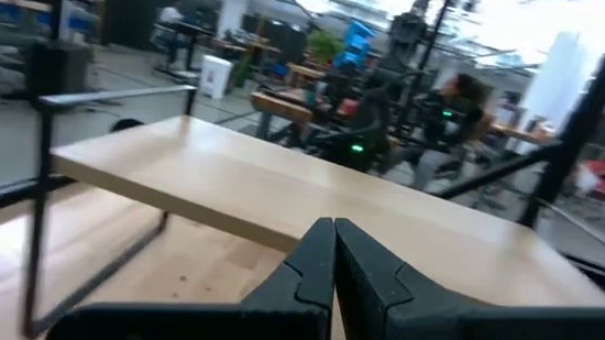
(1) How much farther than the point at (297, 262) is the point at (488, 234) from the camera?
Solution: 27.3 cm
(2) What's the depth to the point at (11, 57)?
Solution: 349.6 cm
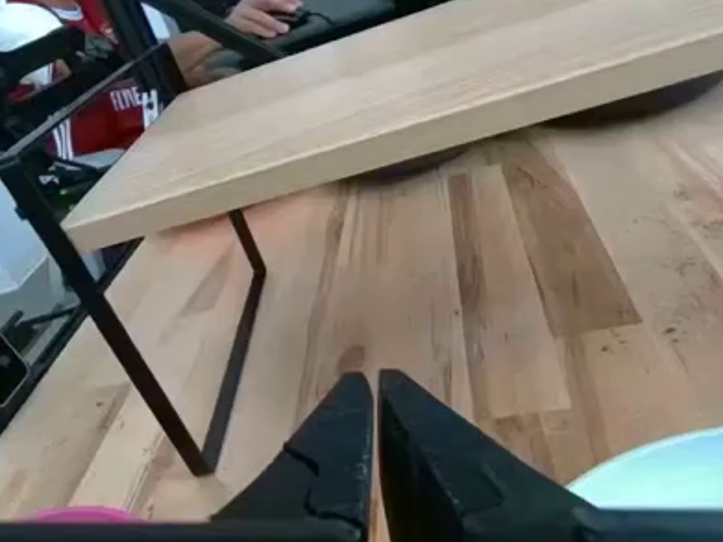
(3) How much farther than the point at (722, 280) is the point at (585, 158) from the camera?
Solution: 15.4 cm
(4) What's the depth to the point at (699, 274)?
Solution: 32.0 cm
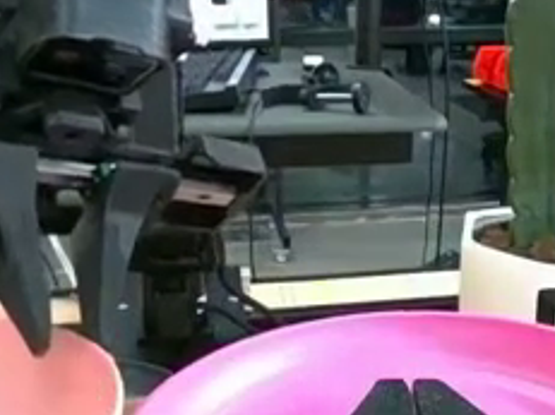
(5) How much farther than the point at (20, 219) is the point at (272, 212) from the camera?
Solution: 328.6 cm
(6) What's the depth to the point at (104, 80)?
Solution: 32.0 cm
